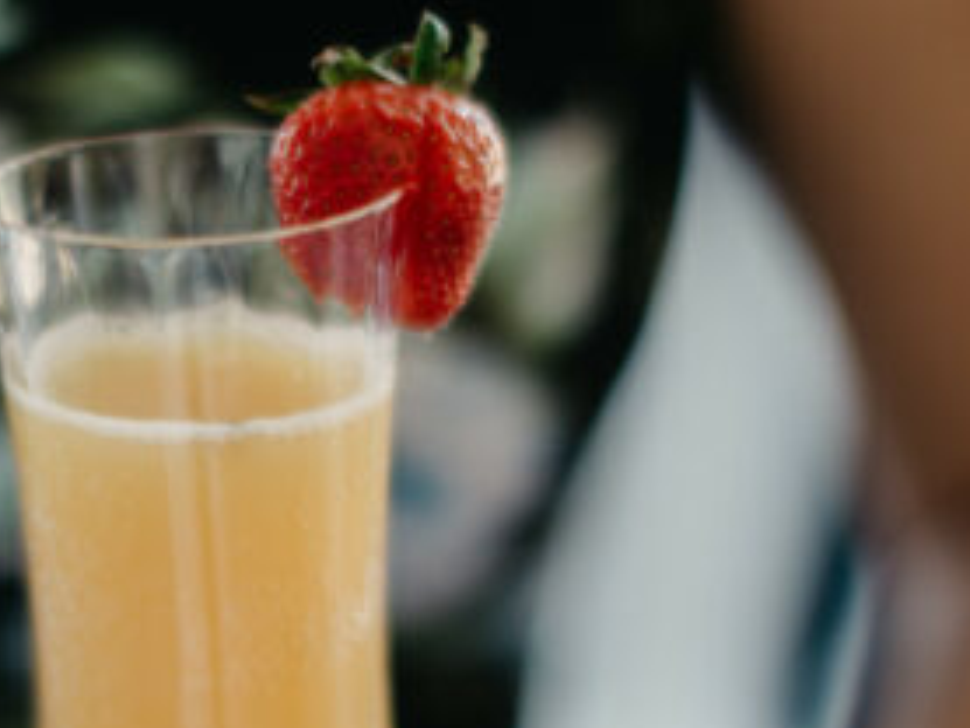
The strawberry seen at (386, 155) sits 37.1 centimeters from the camera.
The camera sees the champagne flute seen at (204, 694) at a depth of 41.3 centimeters.
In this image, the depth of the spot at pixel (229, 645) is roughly 41.1 centimeters.
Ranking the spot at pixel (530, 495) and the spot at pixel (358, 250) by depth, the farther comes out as the spot at pixel (530, 495).
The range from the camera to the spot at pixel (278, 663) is 41.3 centimeters.
